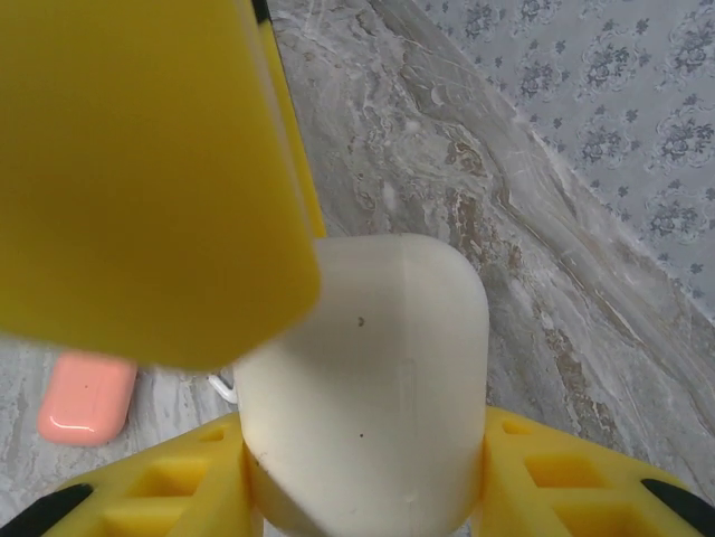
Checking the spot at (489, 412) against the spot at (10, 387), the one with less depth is the spot at (489, 412).
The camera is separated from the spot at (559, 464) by 71 mm.
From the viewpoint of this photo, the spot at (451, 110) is 518 mm away.
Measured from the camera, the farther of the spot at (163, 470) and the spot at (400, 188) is the spot at (400, 188).
